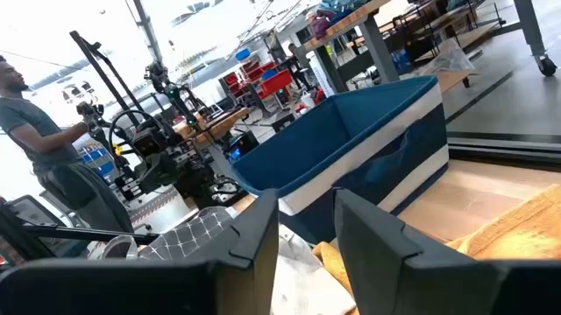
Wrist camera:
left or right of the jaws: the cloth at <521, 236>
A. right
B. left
A.
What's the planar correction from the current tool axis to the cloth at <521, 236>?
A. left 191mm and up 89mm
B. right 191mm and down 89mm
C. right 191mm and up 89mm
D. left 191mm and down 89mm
B.
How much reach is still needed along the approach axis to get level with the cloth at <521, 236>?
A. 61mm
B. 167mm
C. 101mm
C.
